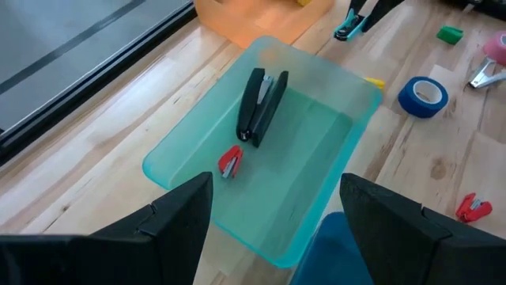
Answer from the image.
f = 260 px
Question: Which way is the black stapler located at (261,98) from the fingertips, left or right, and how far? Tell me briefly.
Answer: Estimate: 2 mm to the left.

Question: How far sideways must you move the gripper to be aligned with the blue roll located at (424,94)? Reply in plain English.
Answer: 248 mm to the right to line up with the blue roll located at (424,94).

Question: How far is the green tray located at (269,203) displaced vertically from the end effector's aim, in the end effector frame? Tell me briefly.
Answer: 123 mm down relative to the gripper axis.

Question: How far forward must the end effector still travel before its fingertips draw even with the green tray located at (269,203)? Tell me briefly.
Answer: Still 182 mm.

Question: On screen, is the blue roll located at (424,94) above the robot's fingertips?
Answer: Yes.

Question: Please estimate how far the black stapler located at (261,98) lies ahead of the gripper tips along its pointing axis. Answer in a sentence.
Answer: That'd be 271 mm.

